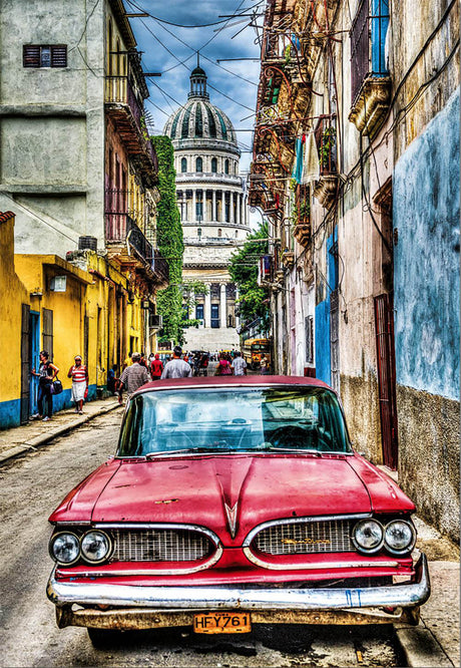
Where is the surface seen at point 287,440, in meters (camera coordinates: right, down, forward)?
(0.35, 0.66, 4.62)

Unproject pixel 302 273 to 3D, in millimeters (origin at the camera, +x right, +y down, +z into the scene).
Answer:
(1923, -1627, 20141)

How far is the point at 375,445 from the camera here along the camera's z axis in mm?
9648

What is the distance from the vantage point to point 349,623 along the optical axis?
3449mm

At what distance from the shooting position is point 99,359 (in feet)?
82.0

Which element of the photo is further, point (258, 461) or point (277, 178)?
point (277, 178)

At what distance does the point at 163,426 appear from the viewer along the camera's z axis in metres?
4.71

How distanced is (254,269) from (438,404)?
48077 mm

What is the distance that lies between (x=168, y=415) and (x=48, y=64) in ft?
78.3

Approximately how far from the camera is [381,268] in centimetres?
952

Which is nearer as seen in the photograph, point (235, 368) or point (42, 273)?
point (42, 273)

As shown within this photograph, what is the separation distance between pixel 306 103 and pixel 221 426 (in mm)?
14960

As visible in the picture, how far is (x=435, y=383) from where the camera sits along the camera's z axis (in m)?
6.07

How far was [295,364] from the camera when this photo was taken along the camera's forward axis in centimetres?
2327

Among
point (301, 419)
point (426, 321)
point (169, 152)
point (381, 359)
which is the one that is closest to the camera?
point (301, 419)

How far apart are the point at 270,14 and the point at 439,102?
11522 millimetres

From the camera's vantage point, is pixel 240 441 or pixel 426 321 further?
pixel 426 321

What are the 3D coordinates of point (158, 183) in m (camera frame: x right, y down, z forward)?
(-3.72, -7.83, 38.97)

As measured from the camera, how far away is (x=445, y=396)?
18.8 feet

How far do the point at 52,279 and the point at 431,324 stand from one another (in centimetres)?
1413

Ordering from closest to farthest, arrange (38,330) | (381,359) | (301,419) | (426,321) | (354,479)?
(354,479), (301,419), (426,321), (381,359), (38,330)

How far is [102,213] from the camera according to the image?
25.4 meters

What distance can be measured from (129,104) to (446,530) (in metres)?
23.9
